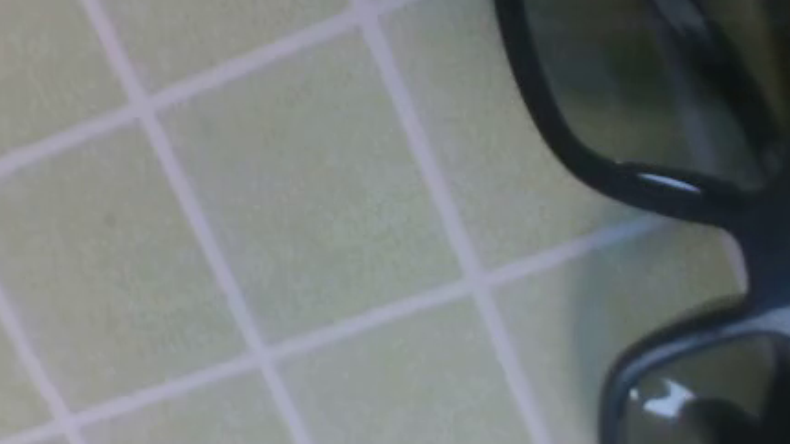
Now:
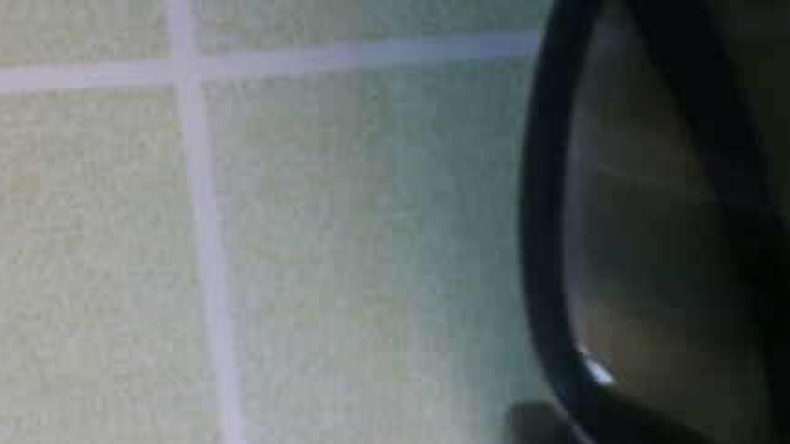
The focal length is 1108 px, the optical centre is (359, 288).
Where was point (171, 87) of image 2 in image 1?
[358, 27]
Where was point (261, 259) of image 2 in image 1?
[448, 126]
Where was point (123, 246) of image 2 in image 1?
[354, 148]
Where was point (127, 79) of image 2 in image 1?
[328, 32]
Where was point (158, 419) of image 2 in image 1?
[410, 260]
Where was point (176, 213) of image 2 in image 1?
[383, 113]
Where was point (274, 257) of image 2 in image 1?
[456, 122]
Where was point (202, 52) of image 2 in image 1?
out of view
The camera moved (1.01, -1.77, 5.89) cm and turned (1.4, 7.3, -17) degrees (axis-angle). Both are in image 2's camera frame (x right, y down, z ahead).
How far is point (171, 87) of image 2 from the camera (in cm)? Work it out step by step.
Match in image 1: (358, 27)
Lens distortion: small
Corrected for the turn = (358, 27) rotated by (-1.4, -7.3, 17) degrees = (291, 44)
Shift in x = 291 - 171 = 120 px
Pixels from centre = 291 - 359 = -68 px
Depth = (focal length * move right - pixels from centre * move ahead) / shift = (1108 * 1.01 - (-68) * 5.89) / 120 = (1119.08 - (-400.52)) / 120 = 1519.6 / 120 = 12.7 cm
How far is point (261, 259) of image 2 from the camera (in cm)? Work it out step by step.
Match in image 1: (448, 126)
Lens distortion: small
Corrected for the turn = (448, 126) rotated by (-1.4, -7.3, 17) degrees = (348, 166)
Shift in y = 166 - 259 = -93 px
Pixels from centre = 166 - 288 = -122 px
Depth = (focal length * move down - pixels from centre * move ahead) / shift = (1108 * (-1.77) - (-122) * 5.89) / (-93) = (-1961.16 - (-718.58)) / (-93) = -1242.58 / (-93) = 13.4 cm
